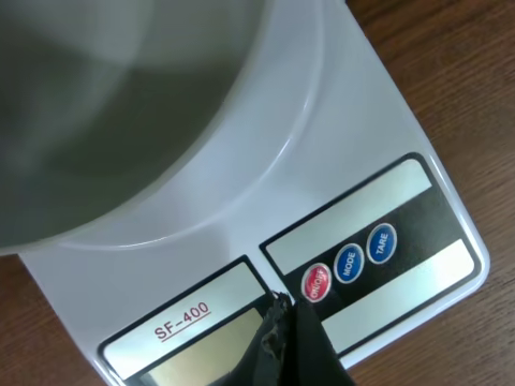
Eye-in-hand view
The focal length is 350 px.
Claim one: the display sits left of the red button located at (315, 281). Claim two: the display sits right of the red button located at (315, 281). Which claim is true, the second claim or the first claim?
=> The first claim
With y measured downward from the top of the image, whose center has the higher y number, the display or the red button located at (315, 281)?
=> The display
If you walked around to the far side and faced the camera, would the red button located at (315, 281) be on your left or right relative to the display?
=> Left
